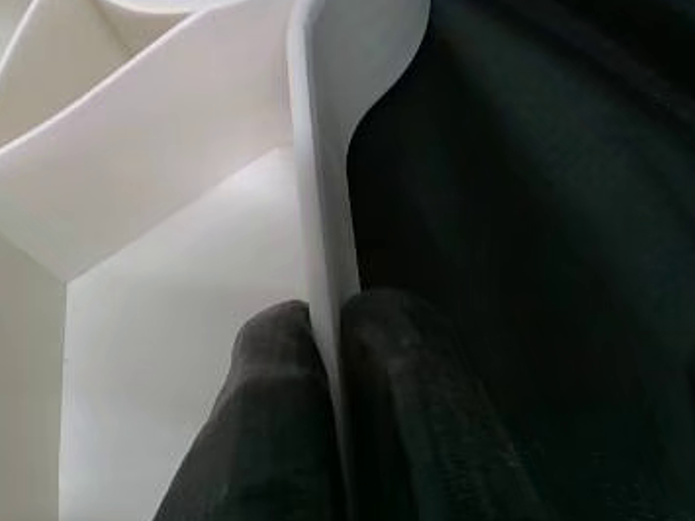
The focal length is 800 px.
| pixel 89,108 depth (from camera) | 12.1 cm |
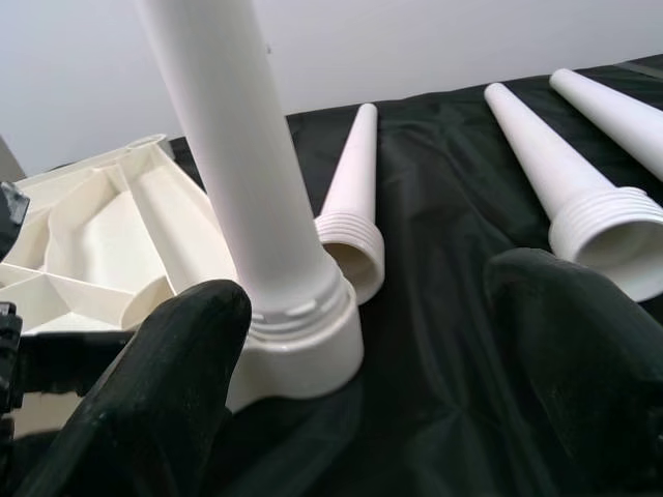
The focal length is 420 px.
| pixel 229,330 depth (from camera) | 8.6 cm |
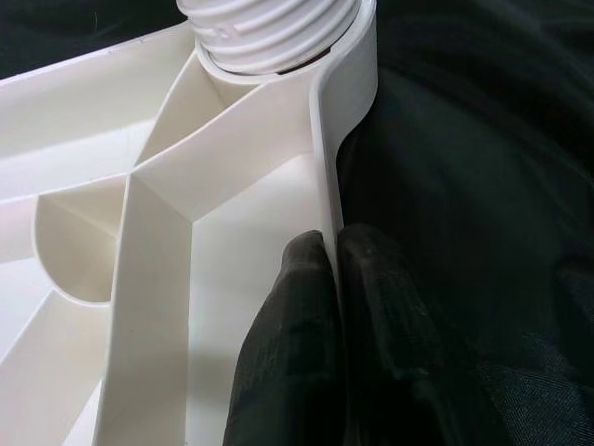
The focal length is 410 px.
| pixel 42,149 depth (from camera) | 19.2 cm |
